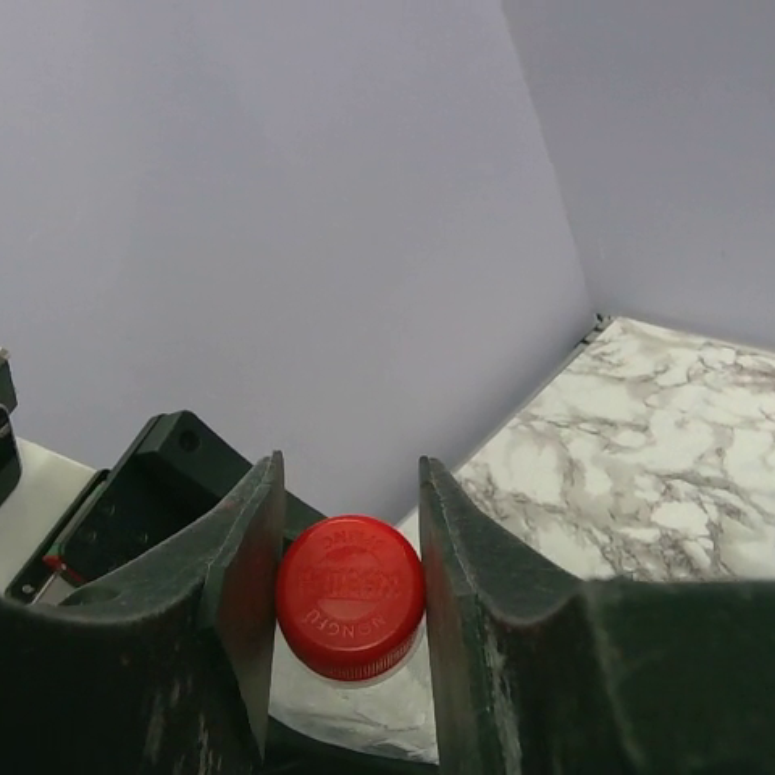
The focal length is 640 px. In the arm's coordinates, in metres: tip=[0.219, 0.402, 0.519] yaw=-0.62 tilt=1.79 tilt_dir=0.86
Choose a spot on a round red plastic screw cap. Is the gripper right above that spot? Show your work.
Round red plastic screw cap: at (351, 577)
Spot straight below the gripper: below the image
Gap right in the image ≈ 0.002 m
Gap up in the image ≈ -0.032 m (as if seen from straight overhead; perspective puts the point's pixel above the landing spot)
Image right, in the arm's axes = (cos(yaw), sin(yaw)) = (cos(-0.62), sin(-0.62)) = (0.814, -0.581)
Image up, in the arm's axes = (-sin(yaw), cos(yaw)) = (0.581, 0.814)
Move = gap right × image right + gap up × image up = 0.002 × (0.814, -0.581) + (-0.032) × (0.581, 0.814) = (-0.017, -0.027) m
Target = tip + move = (0.219, 0.402) + (-0.017, -0.027) = (0.202, 0.375) m
Length of the move = √((-0.017)² + (-0.027)²) = 0.032 m
Lined up (within 0.02 m)? 0.032 ≥ 0.02, so no
